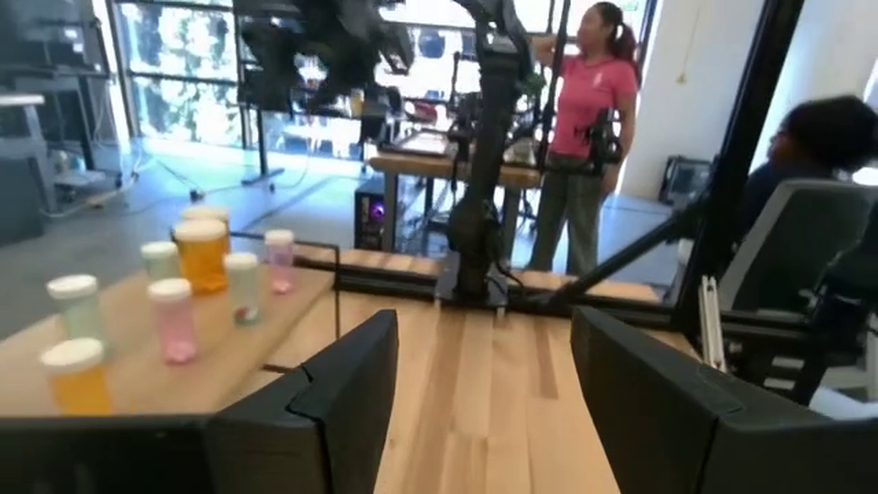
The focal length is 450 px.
**Question:** Estimate the sideways and vertical offset of the white cap at 74,356 from the gripper's line of sight. Reply in plain English.
**Answer:** The move is 8.5 in left and 3.2 in down.

**Question:** Based on this wrist cam shot, is the bottle at 169,290 left of where the TCP is now? (yes/no)
**Answer:** Yes

**Question:** Tell me the distance from the camera to the bottle at 169,290. Reply in plain English.
**Answer:** About 12.6 in.

